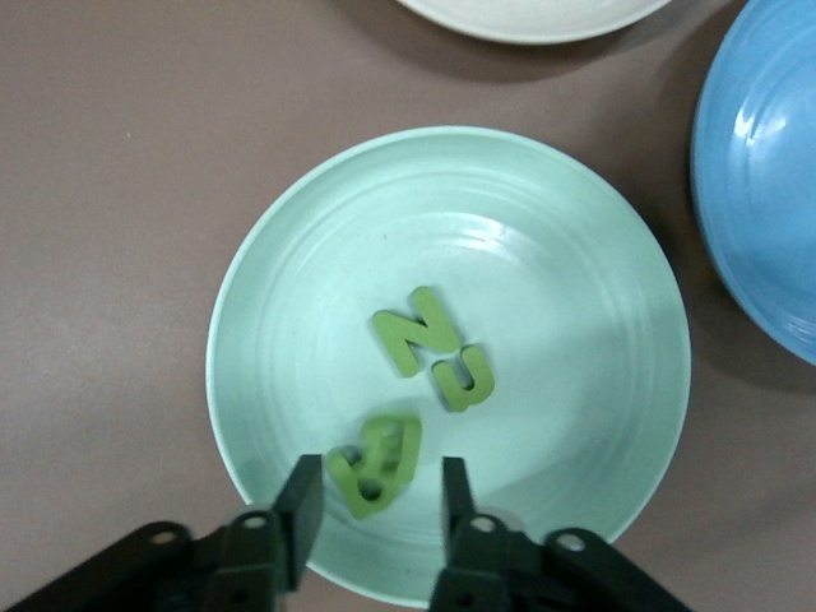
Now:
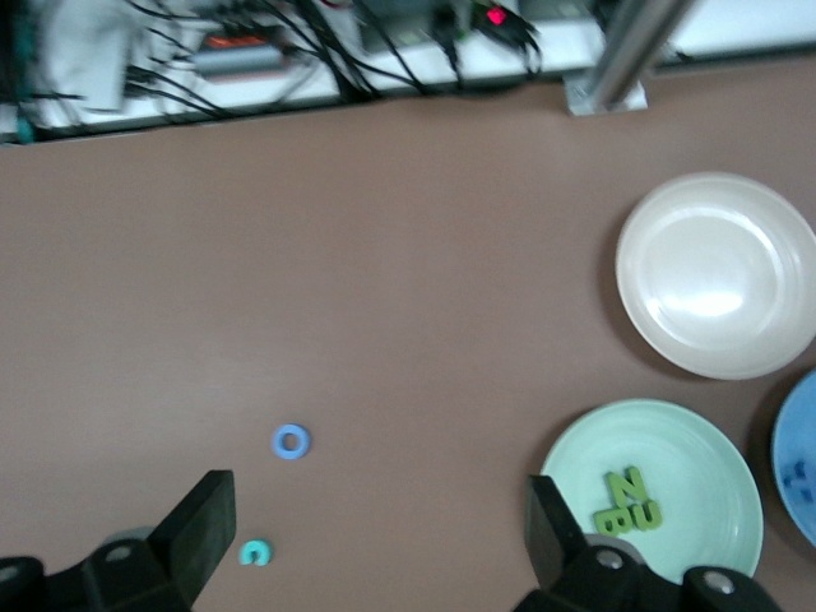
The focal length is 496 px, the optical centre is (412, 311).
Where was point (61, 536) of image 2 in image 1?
out of view
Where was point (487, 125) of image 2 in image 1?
out of view
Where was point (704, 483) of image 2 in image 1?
[572, 290]
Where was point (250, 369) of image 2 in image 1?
out of view
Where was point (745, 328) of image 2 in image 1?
out of view
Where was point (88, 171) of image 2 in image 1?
out of view
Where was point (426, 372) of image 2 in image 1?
out of view
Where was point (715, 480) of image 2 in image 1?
[592, 277]
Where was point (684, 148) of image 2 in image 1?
out of view
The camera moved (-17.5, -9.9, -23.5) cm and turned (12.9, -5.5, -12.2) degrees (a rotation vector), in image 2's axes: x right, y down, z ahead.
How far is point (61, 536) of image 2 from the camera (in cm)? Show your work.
Same point in image 1: out of view, so can't triangulate
Estimated depth ≈ 45.0 cm
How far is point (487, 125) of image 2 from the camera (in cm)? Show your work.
Same point in image 1: out of view, so can't triangulate
Estimated depth ≈ 49.4 cm
